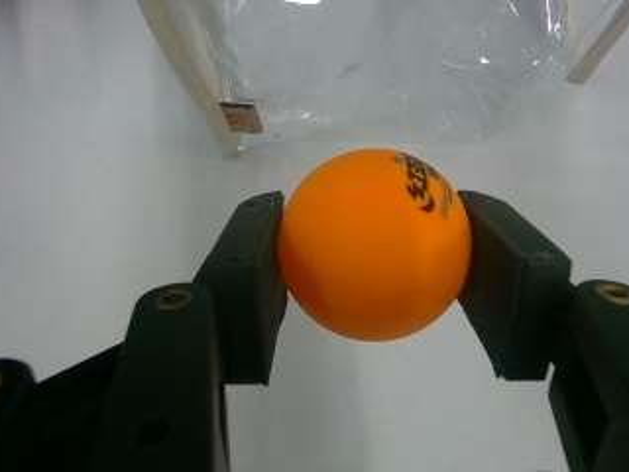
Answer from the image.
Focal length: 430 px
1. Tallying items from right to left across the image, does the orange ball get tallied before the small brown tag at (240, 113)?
yes
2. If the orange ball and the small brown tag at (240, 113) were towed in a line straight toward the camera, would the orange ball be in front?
yes
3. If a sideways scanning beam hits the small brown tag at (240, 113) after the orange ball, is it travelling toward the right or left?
left
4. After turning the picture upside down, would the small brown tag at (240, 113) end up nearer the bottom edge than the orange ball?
yes
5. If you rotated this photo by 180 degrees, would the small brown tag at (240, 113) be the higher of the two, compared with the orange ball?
no
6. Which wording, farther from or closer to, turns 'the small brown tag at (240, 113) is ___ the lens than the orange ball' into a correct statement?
farther from
